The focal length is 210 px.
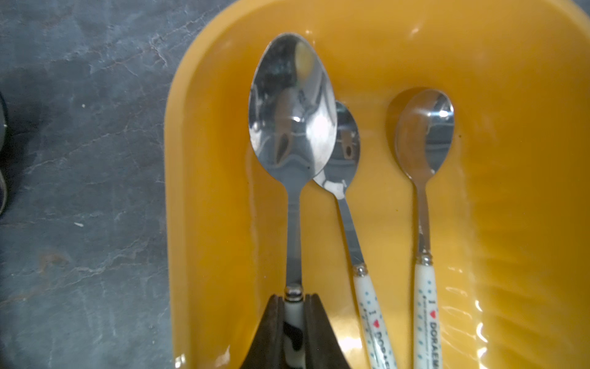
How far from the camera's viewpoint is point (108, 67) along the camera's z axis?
0.14 meters

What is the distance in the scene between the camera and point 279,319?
0.248ft

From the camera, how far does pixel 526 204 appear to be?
0.329ft

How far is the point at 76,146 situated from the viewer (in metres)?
0.13

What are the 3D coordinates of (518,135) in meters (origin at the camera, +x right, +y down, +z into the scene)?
(0.109, -0.022, 0.102)

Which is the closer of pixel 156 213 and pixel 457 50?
pixel 457 50

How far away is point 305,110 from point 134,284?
0.14m

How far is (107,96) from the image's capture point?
0.14 meters

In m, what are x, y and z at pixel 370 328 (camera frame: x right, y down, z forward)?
(0.042, 0.075, 0.115)

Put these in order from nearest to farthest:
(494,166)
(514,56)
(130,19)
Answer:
(514,56)
(494,166)
(130,19)

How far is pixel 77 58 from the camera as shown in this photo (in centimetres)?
13.7

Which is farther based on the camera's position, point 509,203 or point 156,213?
point 156,213

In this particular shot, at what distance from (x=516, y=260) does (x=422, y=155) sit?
2.59 inches

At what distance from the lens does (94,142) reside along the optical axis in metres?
0.13

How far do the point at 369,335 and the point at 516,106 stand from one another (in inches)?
5.19

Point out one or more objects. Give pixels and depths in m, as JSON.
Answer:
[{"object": "storage box", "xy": [511, 160], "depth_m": 0.106}, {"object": "spoon", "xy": [292, 108], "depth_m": 0.083}]

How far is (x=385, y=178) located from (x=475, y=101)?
59 mm

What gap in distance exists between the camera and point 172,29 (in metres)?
0.14
